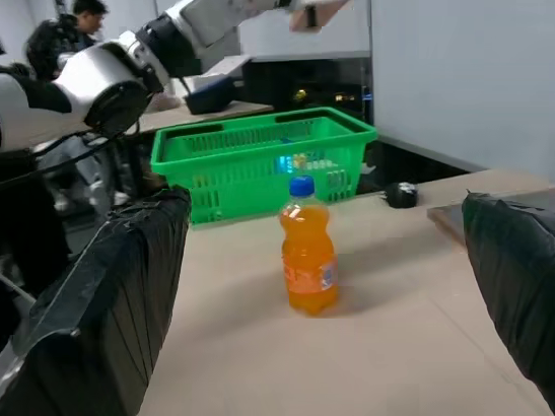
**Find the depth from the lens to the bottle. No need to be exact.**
42 centimeters

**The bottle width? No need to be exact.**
5 centimeters

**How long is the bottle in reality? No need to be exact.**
15 centimeters

